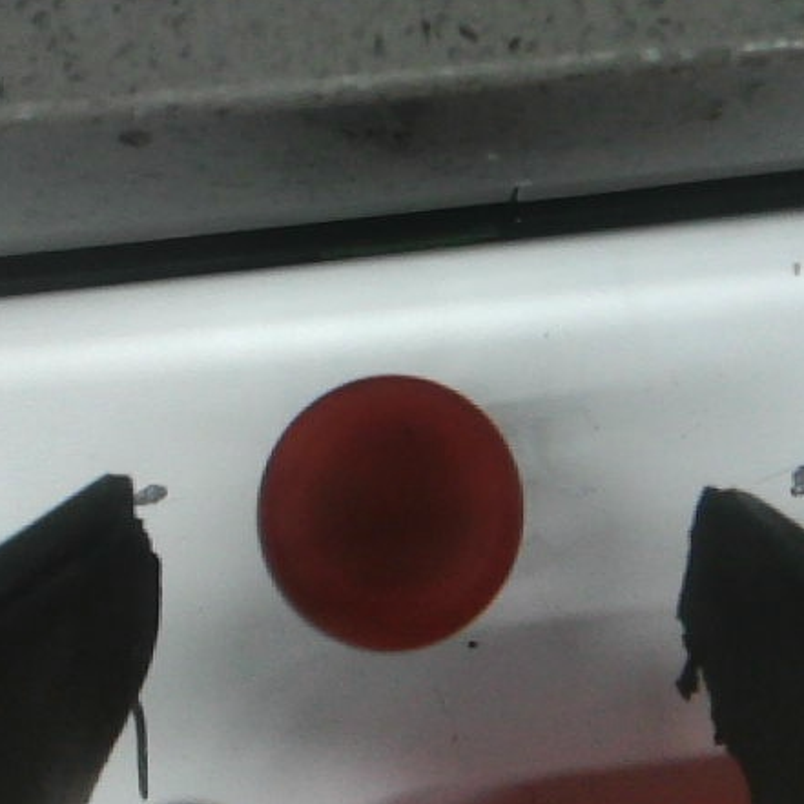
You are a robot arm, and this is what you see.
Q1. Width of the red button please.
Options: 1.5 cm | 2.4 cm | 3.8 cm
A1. 3.8 cm

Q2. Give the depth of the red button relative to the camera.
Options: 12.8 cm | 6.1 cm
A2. 12.8 cm

